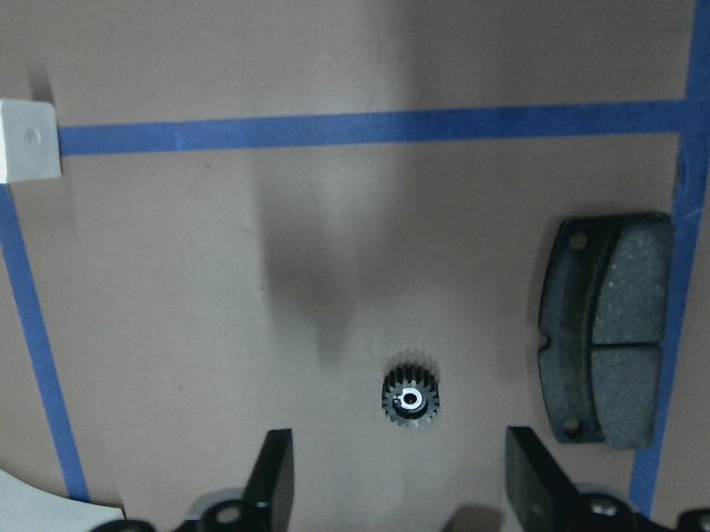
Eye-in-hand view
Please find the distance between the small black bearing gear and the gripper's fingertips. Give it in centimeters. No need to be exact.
4 centimetres
